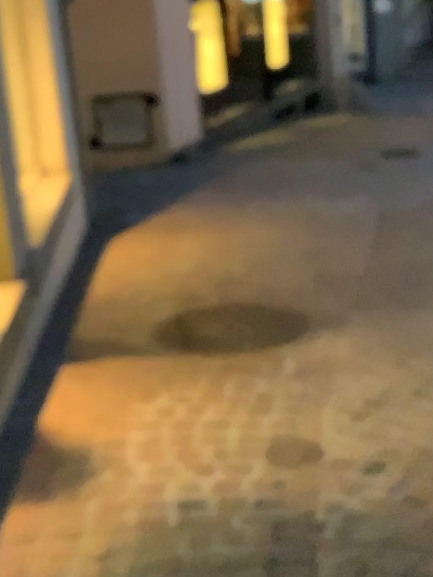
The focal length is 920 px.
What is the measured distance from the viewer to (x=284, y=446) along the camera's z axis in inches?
119

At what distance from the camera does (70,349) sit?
4.09 metres

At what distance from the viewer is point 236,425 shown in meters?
3.21

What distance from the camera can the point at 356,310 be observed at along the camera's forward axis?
14.1 ft

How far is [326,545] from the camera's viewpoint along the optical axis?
7.95ft

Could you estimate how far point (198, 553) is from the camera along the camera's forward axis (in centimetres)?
246

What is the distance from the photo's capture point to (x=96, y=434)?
126 inches

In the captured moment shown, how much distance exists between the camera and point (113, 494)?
2.79m

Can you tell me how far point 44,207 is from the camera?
488 centimetres
